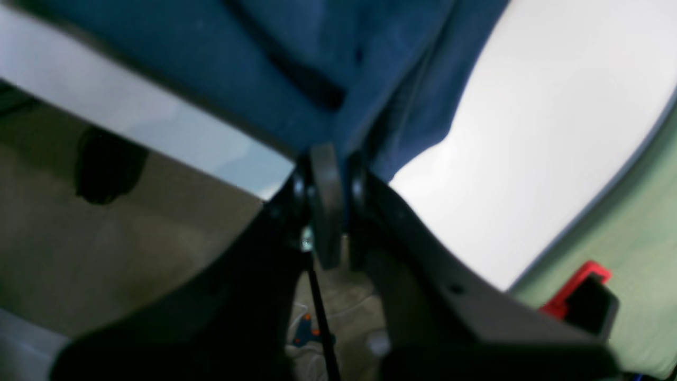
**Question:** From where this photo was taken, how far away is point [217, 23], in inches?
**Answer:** 4.2 inches

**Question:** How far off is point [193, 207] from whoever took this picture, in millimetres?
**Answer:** 887 millimetres

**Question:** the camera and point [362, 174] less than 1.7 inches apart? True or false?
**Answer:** false

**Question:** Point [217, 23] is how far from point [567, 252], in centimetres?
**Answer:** 22.4 centimetres

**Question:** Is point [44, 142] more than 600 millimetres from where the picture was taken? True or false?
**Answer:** true

